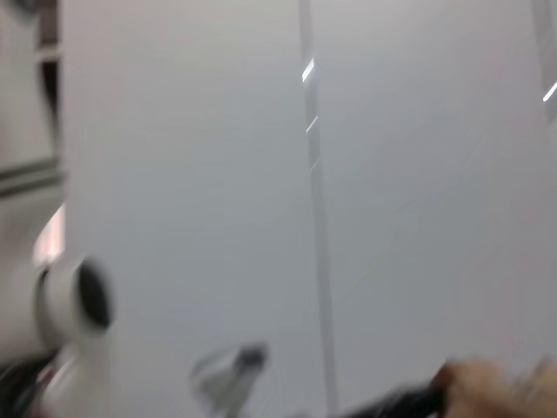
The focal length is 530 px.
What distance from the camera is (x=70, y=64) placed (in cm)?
85.9

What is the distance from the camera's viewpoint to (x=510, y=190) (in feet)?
2.73

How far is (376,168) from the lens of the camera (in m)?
0.83

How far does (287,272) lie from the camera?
2.647 ft

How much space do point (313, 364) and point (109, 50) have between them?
1.943ft

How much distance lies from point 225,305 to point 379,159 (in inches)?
13.03

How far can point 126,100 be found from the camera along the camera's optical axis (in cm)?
85.1

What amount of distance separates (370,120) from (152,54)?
368mm

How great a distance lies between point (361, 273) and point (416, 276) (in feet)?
0.28

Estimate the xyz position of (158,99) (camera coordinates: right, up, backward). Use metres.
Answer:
(-0.202, 0.178, -0.851)

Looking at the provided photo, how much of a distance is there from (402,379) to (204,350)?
29.7 centimetres

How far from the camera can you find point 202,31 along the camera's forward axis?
86.2cm

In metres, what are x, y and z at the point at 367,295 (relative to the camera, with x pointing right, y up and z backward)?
(0.127, -0.130, -0.803)

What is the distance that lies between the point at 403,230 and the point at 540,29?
400mm

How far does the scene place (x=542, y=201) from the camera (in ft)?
2.72

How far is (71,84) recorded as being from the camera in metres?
0.85

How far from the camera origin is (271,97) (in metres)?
0.85

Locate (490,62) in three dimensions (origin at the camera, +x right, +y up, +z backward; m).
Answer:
(0.332, 0.239, -0.859)
